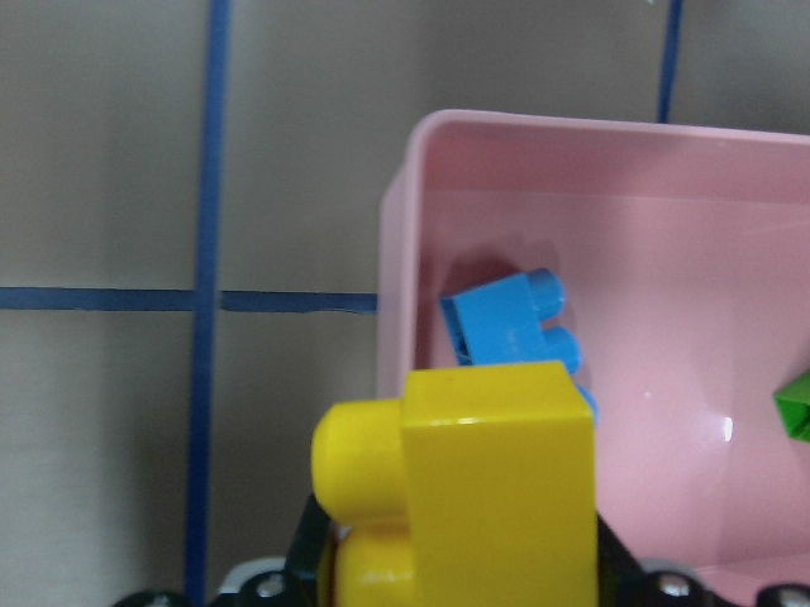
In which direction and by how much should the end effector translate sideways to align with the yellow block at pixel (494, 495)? Right by 5 mm
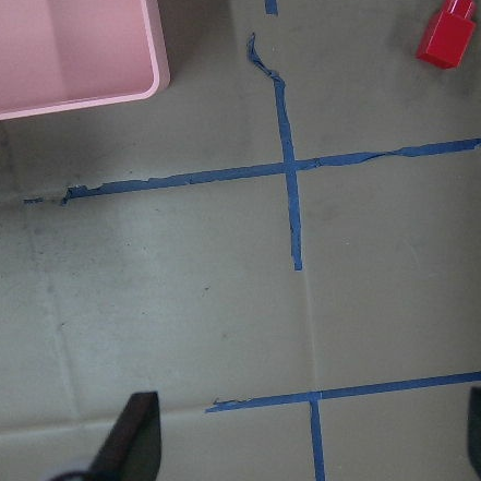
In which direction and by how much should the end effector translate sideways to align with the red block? Right by 131 mm
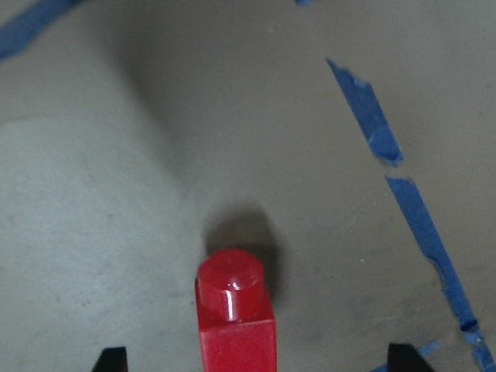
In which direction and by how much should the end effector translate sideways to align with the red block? Left by 6 mm
